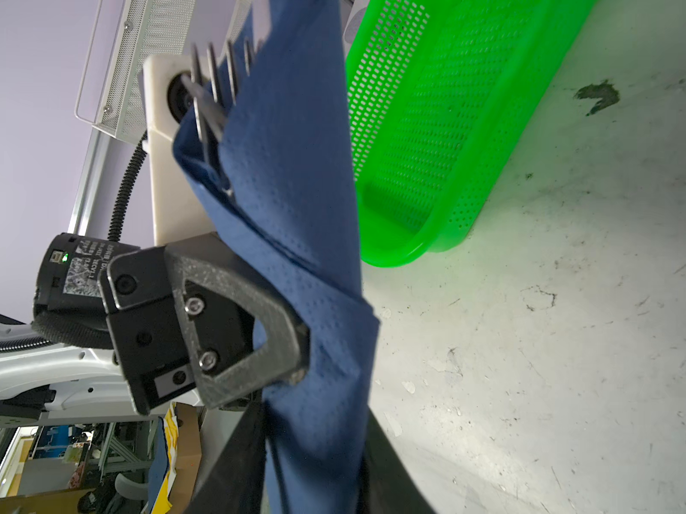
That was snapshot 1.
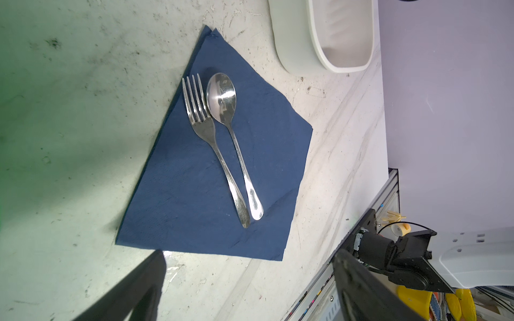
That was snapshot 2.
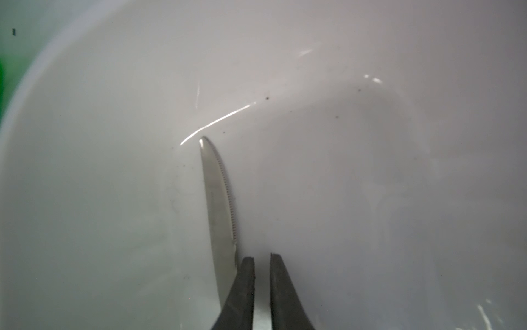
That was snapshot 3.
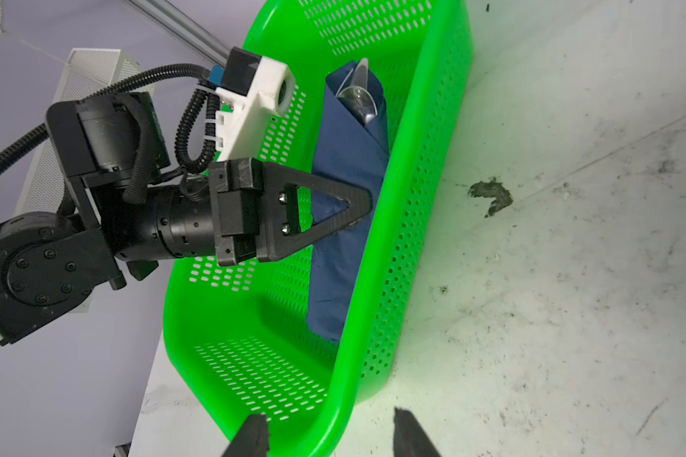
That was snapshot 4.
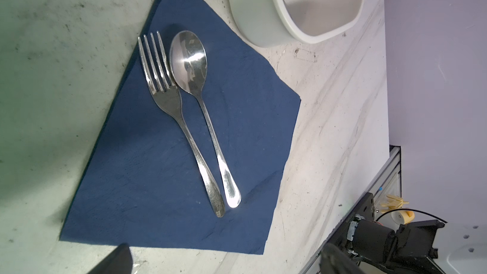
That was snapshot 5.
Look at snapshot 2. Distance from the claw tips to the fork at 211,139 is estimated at 12.2 centimeters.
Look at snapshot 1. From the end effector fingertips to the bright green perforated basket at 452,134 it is 36.5 centimeters.
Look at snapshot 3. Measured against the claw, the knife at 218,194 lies left.
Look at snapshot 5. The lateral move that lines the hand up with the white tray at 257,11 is 2.7 centimeters to the right.
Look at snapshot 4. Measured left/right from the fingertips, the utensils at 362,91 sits 3.1 centimeters to the right.
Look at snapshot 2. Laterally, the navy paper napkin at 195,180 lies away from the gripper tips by 5.5 centimeters to the left.
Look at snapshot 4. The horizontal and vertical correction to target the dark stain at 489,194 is 12.3 centimeters to the right and 0.6 centimeters up.
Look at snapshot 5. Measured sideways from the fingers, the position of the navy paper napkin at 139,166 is 6.9 centimeters to the left.
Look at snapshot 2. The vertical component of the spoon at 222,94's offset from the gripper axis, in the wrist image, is 5.9 centimeters up.
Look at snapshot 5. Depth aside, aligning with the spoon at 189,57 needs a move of 3.1 centimeters to the left and 7.0 centimeters up.
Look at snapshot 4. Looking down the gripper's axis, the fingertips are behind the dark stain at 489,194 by 16.7 centimeters.
